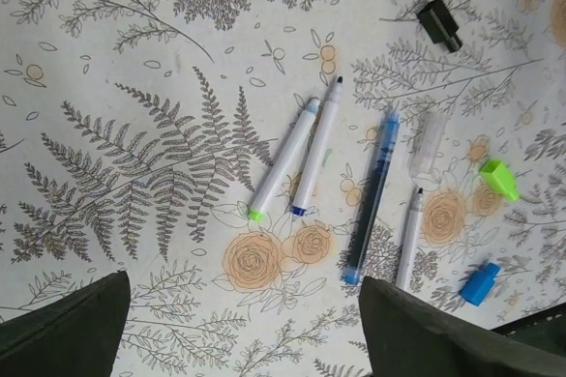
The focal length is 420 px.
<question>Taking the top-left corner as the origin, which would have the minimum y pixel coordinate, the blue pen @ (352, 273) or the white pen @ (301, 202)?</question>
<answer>The white pen.</answer>
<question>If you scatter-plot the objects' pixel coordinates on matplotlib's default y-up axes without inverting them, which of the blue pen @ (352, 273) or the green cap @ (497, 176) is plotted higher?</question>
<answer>The blue pen.</answer>
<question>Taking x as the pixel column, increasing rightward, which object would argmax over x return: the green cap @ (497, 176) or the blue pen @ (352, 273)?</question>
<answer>The green cap.</answer>
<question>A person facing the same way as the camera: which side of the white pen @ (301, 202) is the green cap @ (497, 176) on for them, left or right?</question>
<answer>Right.</answer>
